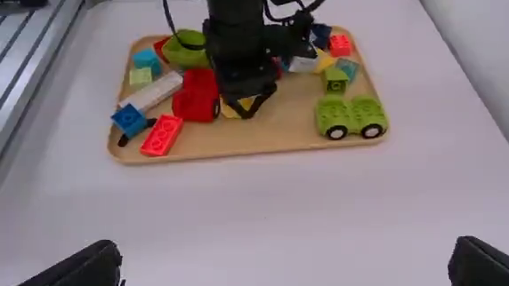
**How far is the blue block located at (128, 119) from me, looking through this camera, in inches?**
Looks like 18.0 in.

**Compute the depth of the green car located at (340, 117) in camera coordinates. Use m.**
About 0.470 m from the camera.

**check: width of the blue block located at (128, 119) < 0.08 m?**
Yep

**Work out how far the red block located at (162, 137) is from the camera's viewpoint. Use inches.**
It's roughly 17.9 in from the lens.

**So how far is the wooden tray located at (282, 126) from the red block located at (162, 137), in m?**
0.161 m

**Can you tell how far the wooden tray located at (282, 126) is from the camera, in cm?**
Close to 49.1 cm.

